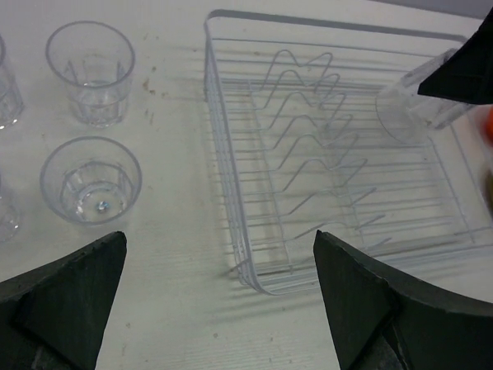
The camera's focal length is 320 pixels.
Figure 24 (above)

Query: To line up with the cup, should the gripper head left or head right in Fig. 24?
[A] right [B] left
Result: [B]
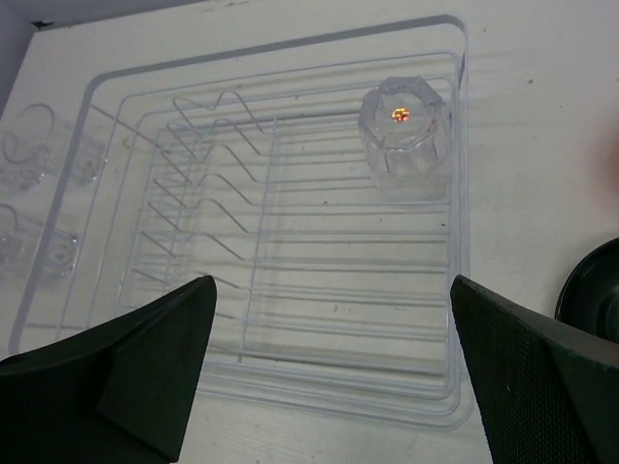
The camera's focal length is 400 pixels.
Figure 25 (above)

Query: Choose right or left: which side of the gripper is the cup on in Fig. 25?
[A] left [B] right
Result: [B]
